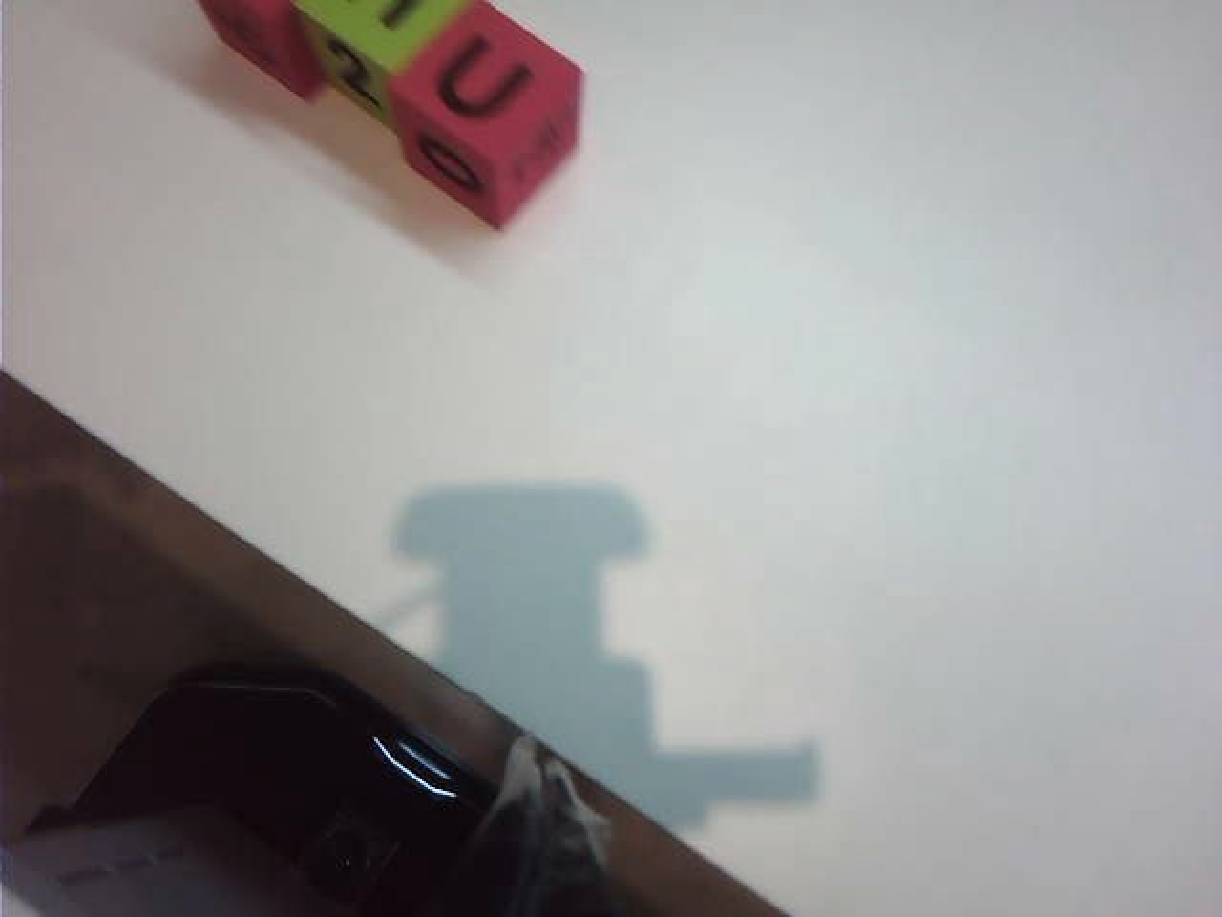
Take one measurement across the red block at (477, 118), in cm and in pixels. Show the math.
Physical size ≈ 6.8 cm
Edge pixels: (427, 174), (545, 44)
Apparent size = sqrt((545 - 427)^2 + (174 - 44)^2) = 176 px
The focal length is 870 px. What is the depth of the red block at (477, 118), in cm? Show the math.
Distance = focal length * physical size / apparent size = 870 * 6.8 / 176 = 33.6 cm
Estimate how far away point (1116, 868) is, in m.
0.309
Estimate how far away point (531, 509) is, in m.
0.328
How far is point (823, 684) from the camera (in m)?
0.318
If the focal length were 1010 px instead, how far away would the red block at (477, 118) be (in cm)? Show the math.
Distance = focal length * physical size / apparent size = 1010 * 6.8 / 176 = 39.0 cm
